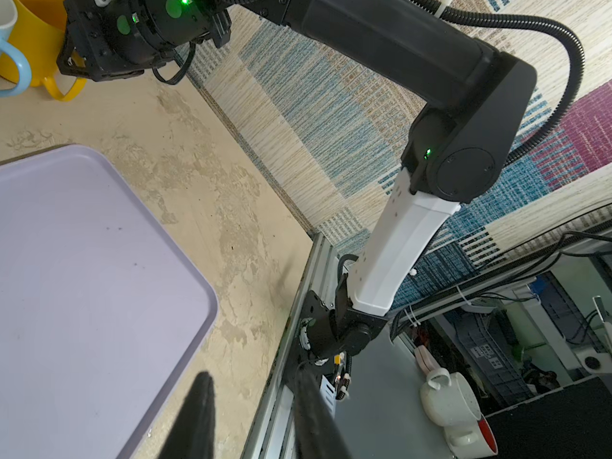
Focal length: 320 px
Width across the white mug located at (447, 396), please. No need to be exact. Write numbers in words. Eleven centimetres.
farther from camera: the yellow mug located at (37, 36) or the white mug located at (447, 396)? The white mug.
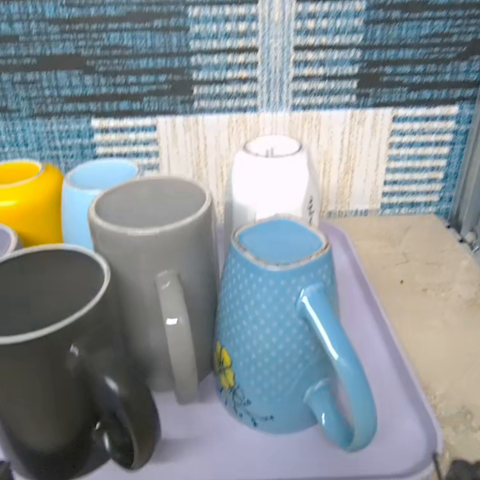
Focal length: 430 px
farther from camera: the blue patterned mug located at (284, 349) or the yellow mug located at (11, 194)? The yellow mug.
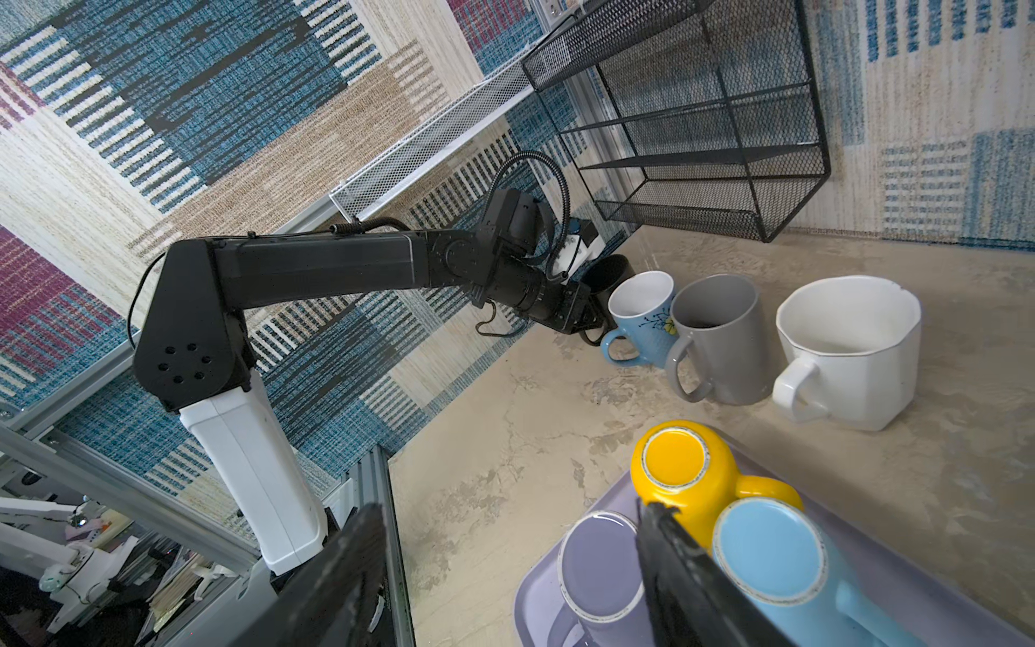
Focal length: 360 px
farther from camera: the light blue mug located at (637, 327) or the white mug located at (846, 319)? The light blue mug.
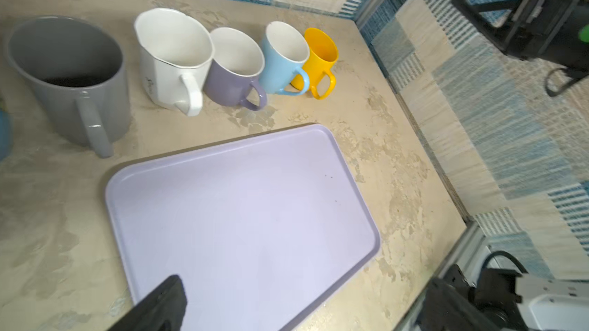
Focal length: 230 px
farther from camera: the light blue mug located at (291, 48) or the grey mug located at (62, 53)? The light blue mug.
